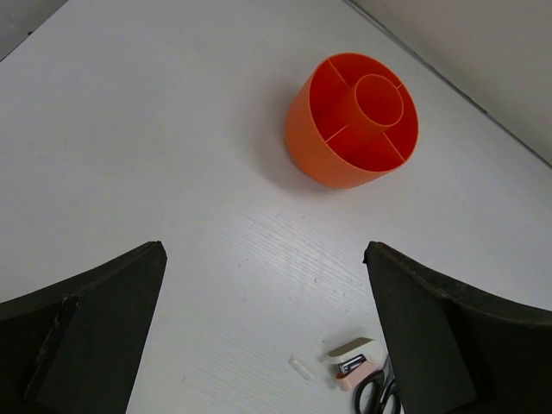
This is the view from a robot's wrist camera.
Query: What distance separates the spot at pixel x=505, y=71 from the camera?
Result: That's 551 millimetres.
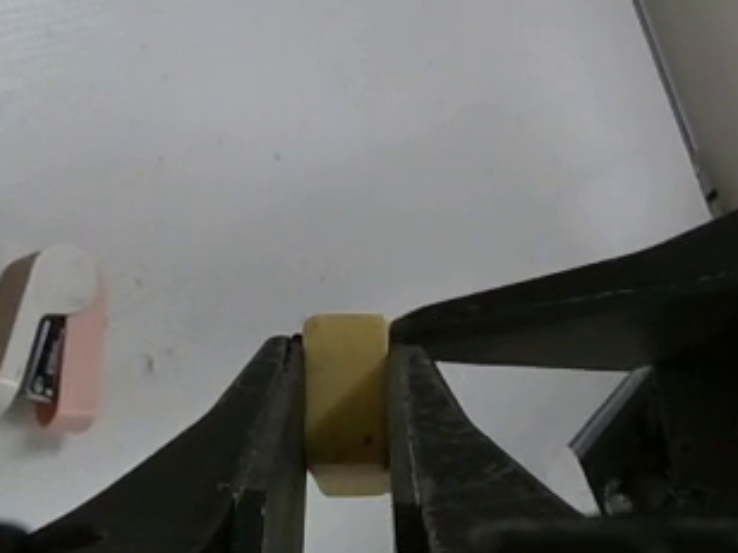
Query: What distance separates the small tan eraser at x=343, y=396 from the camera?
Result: That's 132 millimetres.
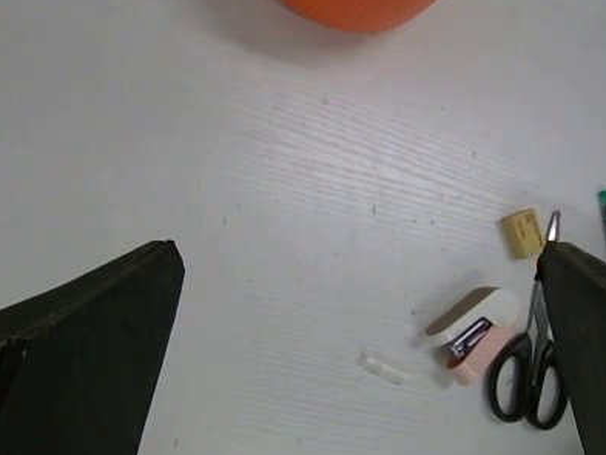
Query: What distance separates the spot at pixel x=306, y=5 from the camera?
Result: That's 365 millimetres.
